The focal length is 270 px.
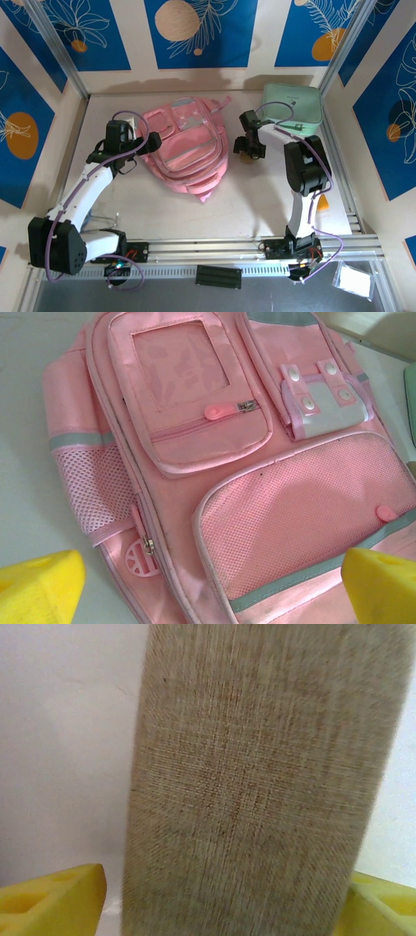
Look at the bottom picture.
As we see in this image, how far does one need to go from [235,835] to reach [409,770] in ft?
0.22

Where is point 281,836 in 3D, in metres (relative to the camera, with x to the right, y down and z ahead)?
(0.018, 0.014, 0.066)

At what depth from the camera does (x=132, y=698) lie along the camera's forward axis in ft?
0.30

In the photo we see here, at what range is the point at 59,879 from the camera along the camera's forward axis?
0.260ft

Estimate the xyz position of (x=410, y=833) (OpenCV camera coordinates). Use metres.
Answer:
(0.071, 0.019, 0.093)

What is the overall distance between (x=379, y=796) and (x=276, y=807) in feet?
0.17

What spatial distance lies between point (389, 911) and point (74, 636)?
0.395ft

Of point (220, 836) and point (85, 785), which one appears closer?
point (220, 836)

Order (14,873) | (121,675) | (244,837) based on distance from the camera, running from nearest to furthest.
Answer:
1. (244,837)
2. (121,675)
3. (14,873)

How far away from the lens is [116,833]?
102mm

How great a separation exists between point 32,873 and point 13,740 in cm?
5.4

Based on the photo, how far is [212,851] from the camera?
0.07m

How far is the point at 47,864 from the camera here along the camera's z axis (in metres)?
0.11

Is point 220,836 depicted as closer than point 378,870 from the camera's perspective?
Yes

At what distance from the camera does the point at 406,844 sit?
0.09 meters

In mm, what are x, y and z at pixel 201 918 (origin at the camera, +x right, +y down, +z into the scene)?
(-2, 39, 74)

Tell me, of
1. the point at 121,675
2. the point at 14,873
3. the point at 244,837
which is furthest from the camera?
the point at 14,873

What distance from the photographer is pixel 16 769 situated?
10.1 cm

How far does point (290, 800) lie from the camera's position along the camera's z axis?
6.4 centimetres

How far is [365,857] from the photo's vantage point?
0.10 meters

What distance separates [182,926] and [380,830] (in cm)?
7.5

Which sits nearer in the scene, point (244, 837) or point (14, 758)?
point (244, 837)
